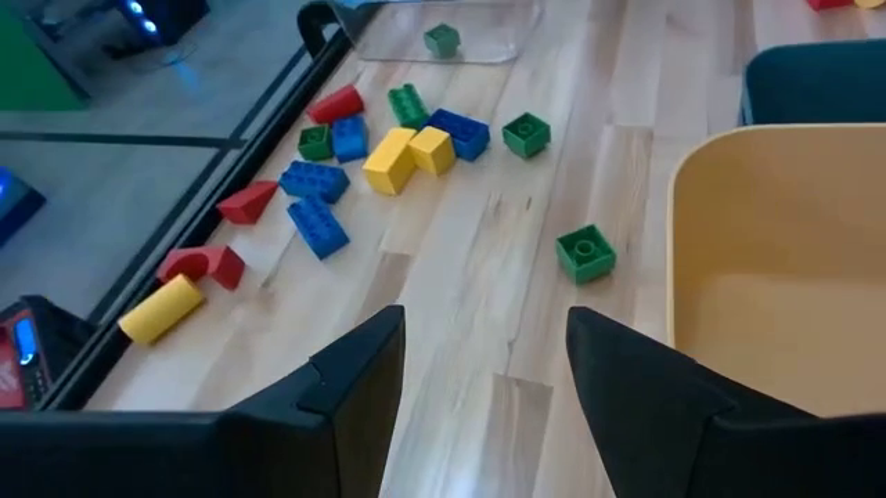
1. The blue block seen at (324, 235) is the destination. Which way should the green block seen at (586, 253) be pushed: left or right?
left
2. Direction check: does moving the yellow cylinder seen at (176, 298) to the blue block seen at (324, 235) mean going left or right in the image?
right
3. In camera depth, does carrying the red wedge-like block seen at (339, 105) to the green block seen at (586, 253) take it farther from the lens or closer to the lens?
closer
